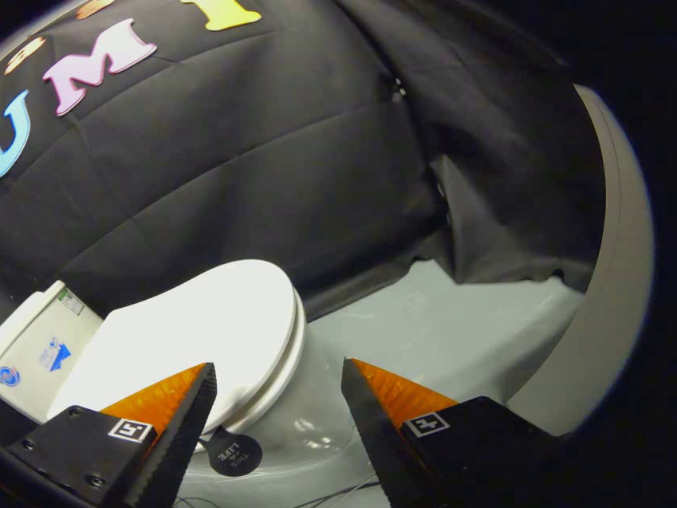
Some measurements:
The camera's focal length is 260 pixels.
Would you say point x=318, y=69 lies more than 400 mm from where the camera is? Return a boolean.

true

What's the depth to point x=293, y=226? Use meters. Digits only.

0.722

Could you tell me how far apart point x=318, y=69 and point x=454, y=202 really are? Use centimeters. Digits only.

60.3

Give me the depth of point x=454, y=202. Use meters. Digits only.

0.772

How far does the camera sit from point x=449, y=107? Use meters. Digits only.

0.553

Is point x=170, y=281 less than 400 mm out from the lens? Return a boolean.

false

